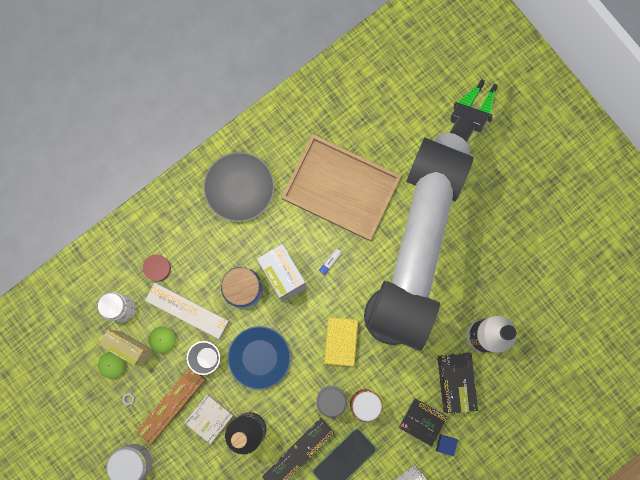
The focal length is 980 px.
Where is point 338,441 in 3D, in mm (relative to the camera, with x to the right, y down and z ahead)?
(42, 454, 2198)

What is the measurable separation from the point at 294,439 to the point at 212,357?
26.2cm

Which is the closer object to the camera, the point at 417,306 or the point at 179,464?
the point at 417,306

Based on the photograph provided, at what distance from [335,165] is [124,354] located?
0.646 m

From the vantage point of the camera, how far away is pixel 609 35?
2.022m

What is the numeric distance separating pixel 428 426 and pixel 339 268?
40.8 centimetres

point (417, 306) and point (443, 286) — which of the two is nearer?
point (417, 306)

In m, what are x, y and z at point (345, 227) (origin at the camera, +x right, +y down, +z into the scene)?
(0.058, -0.029, 2.232)

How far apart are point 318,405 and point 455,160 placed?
59.1 centimetres

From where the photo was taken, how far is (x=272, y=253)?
6.835 ft

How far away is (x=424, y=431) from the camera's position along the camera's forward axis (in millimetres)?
2173

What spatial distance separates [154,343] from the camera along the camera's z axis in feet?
7.125

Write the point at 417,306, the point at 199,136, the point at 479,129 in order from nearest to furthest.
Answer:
the point at 417,306
the point at 479,129
the point at 199,136

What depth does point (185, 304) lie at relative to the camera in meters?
2.195

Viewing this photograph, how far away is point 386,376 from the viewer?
2.215 meters

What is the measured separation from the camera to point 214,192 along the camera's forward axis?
224.6 centimetres

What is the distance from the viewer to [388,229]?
225.5 centimetres
